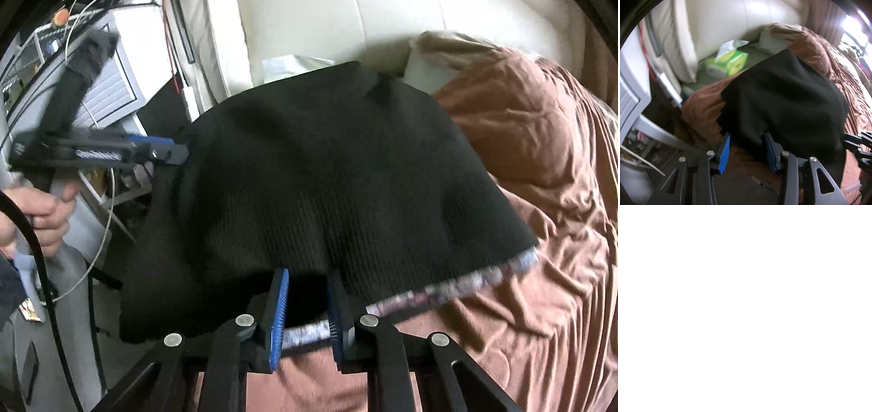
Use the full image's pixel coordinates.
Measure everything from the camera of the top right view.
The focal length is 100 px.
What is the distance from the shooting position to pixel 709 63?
0.251m

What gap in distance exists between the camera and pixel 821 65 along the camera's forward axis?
0.304m

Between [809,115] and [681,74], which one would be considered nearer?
[809,115]

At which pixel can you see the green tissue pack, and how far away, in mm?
[728, 63], 242 mm

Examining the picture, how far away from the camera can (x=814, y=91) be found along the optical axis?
13.8cm

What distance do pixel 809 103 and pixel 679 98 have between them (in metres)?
0.298

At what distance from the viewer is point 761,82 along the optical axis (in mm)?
140

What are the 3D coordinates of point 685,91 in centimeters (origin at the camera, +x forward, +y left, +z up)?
(24.8, 18.7, 5.3)

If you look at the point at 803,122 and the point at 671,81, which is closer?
the point at 803,122

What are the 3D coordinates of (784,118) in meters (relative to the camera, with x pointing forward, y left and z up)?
(0.119, -0.049, -0.012)

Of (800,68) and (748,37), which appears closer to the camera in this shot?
(800,68)

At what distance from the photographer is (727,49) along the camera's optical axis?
0.745 feet

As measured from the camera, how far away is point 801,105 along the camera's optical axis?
0.415 feet

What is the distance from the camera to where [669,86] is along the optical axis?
0.188 m

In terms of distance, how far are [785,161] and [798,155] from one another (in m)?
0.053

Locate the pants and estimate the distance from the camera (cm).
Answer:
(785, 102), 12.9 cm

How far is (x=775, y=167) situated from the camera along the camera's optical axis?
0.061m

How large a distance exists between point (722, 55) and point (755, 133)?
236 millimetres

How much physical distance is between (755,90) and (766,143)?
7.2 centimetres
